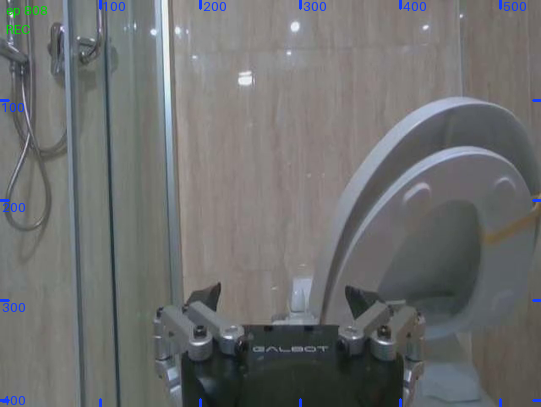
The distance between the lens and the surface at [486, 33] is 884mm.
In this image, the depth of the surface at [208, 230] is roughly 913mm.
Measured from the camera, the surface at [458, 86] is 992mm away.
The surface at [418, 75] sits 988mm from the camera.
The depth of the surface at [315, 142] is 958mm.
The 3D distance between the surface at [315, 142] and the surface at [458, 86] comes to 566mm.
